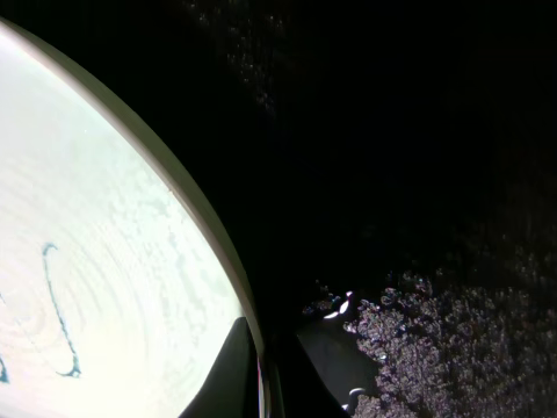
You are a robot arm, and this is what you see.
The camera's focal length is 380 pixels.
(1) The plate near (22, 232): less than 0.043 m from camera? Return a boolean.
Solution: False
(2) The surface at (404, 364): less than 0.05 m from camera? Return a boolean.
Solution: False
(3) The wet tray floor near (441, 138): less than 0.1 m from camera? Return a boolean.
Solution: True
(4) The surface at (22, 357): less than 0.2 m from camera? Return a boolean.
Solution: True
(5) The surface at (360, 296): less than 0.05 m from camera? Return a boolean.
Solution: False
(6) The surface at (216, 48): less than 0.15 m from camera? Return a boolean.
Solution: True
